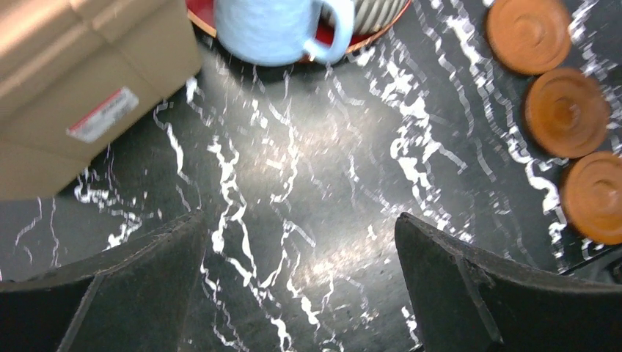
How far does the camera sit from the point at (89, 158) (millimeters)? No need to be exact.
293 millimeters
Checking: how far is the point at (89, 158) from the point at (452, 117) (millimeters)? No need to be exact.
383 millimeters
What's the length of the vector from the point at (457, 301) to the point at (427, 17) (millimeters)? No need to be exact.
375 millimeters
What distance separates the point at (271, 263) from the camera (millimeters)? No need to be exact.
325 millimeters
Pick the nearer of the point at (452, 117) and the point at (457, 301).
the point at (457, 301)
